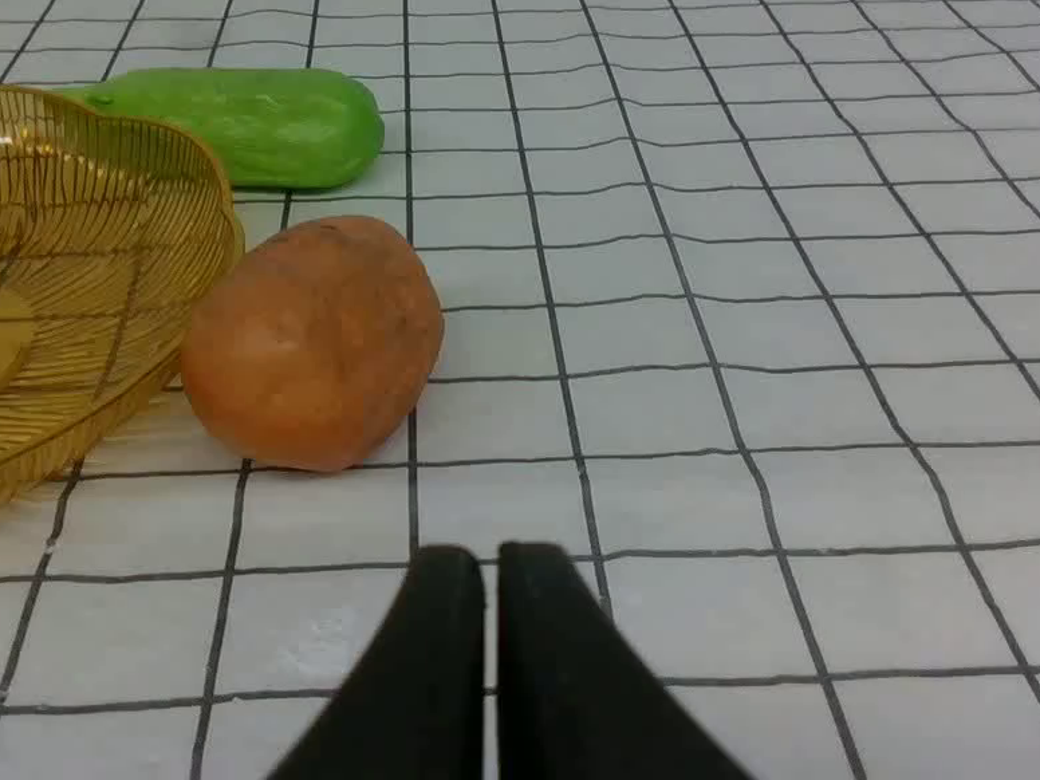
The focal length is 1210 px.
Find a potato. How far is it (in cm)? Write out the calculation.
Position in the image: (316, 326)
Opposite edges: (237, 265), (397, 426)
Size in pixels = sqrt((397 - 237)^2 + (426 - 265)^2) = 227 px
Real size ≈ 6.1 cm
Depth = focal length * real size / size in pixels = 1210 * 6.1 / 227 = 32.5 cm
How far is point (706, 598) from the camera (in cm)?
30.5
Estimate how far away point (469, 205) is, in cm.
47.5
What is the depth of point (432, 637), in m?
0.095
